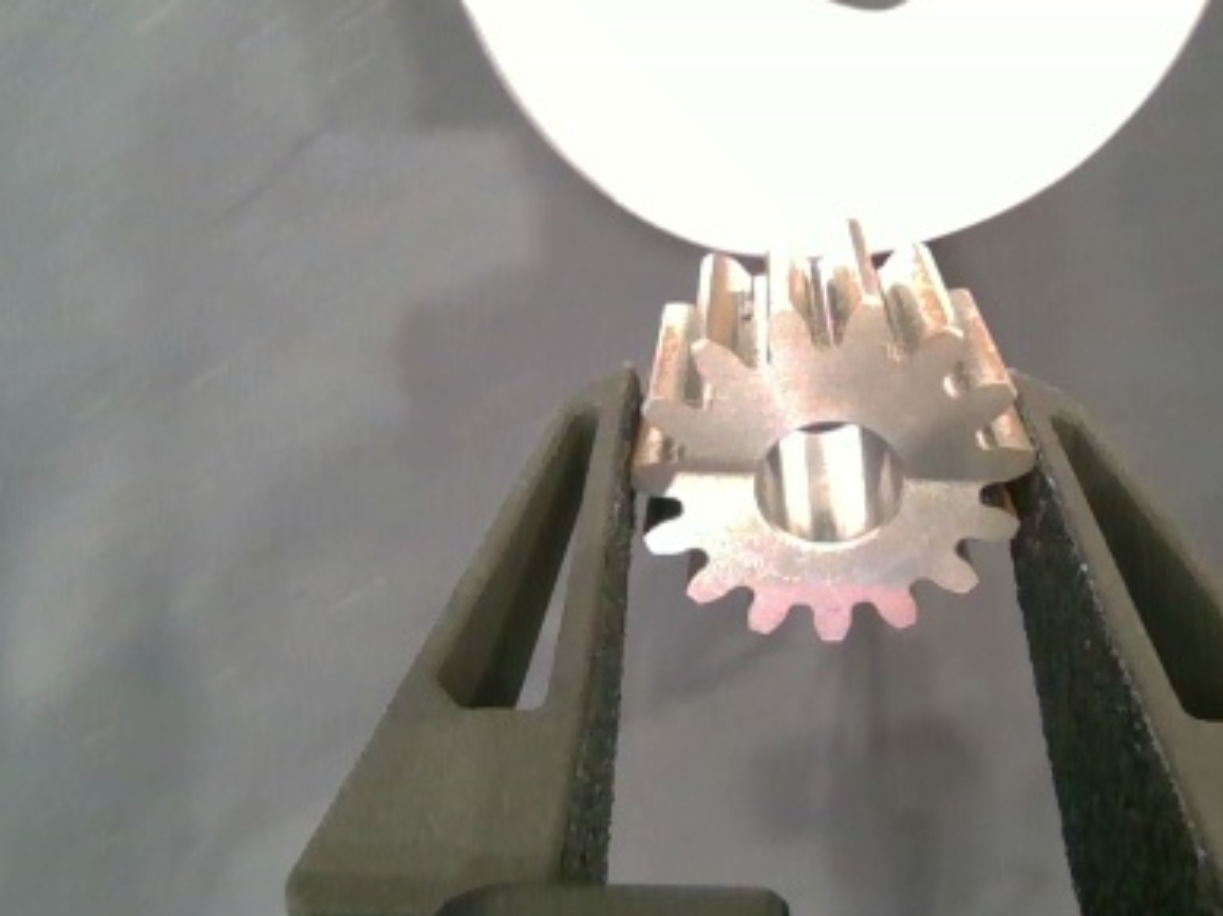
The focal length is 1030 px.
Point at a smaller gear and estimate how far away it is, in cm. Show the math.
Pixel: (831, 470)
Edge pixels: (805, 258), (853, 613)
Span in pixels = √((853 − 805)² + (613 − 258)²) = 358 px
Physical span ≈ 4.0 cm
Distance = focal length × physical span ÷ span in pixels = 1030 × 4.0 ÷ 358 = 11.5 cm
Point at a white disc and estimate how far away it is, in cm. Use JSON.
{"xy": [663, 58], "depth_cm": 18.9}
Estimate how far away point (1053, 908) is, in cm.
29.9
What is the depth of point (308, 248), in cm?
20.1
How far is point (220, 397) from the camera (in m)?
0.209
